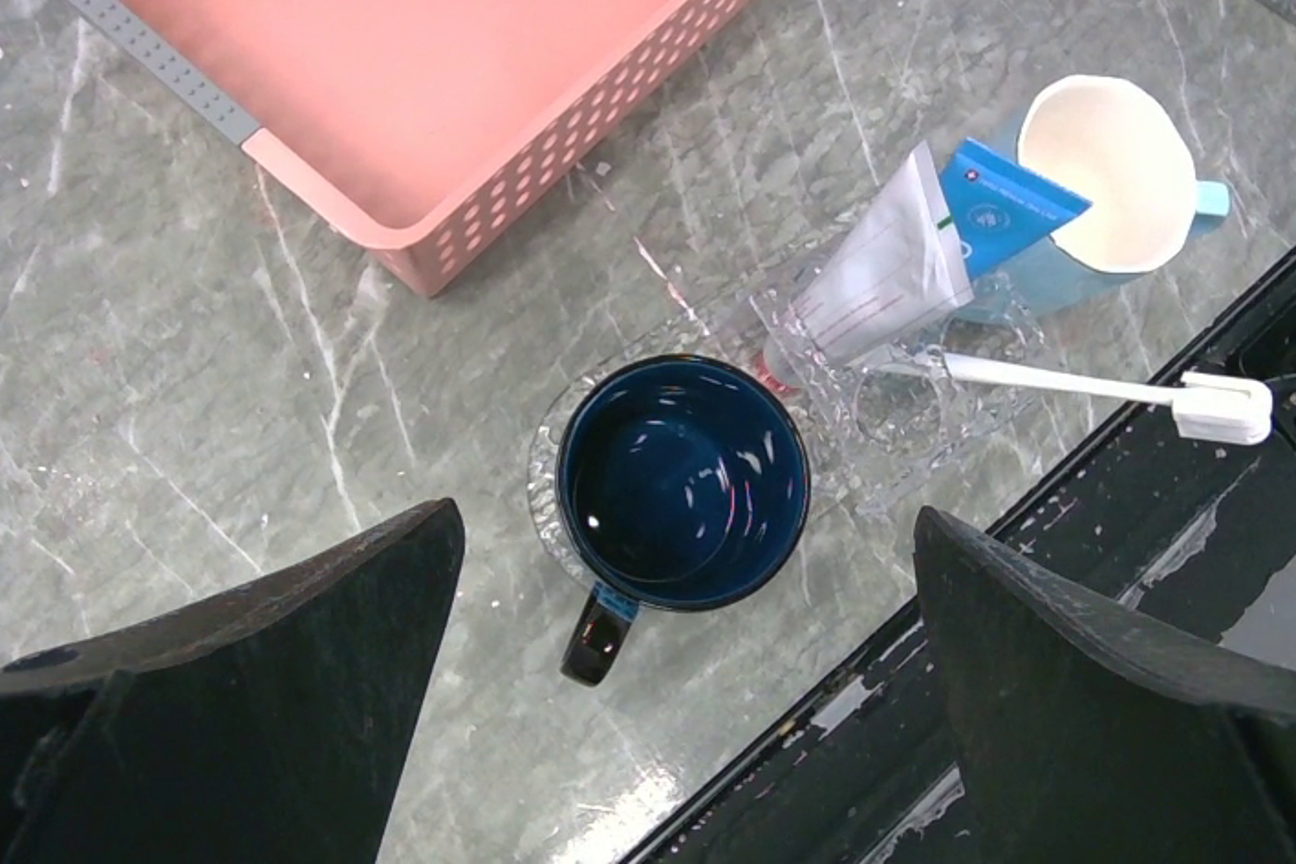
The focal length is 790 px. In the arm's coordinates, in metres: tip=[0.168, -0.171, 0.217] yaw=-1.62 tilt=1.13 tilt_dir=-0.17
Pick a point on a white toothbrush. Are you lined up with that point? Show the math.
White toothbrush: at (1223, 405)
Where the gripper would land if it went straight down: (609, 561)
Offset right in the image ≈ 0.195 m
Offset up in the image ≈ 0.052 m
Image right, in the arm's axes = (cos(yaw), sin(yaw)) = (cos(-1.62), sin(-1.62)) = (-0.049, -0.999)
Image up, in the arm's axes = (-sin(yaw), cos(yaw)) = (0.999, -0.049)
Move = offset right * image right + offset up * image up = 0.195 * (-0.049, -0.999) + 0.052 * (0.999, -0.049) = (0.042, -0.197) m
Target = tip + move = (0.168, -0.171) + (0.042, -0.197) = (0.210, -0.368) m
Distance to move = sqrt(0.042^2 + (-0.197)^2) = 0.201 m
Lined up (within 0.02 m)? 0.201 >= 0.02, so no
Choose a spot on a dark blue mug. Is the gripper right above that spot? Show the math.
Dark blue mug: at (683, 471)
Where the gripper would land if it went straight down: (609, 561)
Offset right in the image ≈ 0.038 m
Offset up in the image ≈ 0.044 m
Image right, in the arm's axes = (cos(yaw), sin(yaw)) = (cos(-1.62), sin(-1.62)) = (-0.049, -0.999)
Image up, in the arm's axes = (-sin(yaw), cos(yaw)) = (0.999, -0.049)
Move = offset right * image right + offset up * image up = 0.038 * (-0.049, -0.999) + 0.044 * (0.999, -0.049) = (0.042, -0.040) m
Target = tip + move = (0.168, -0.171) + (0.042, -0.040) = (0.210, -0.211) m
Distance to move = sqrt(0.042^2 + (-0.040)^2) = 0.058 m
Lined up (within 0.02 m)? 0.058 >= 0.02, so no
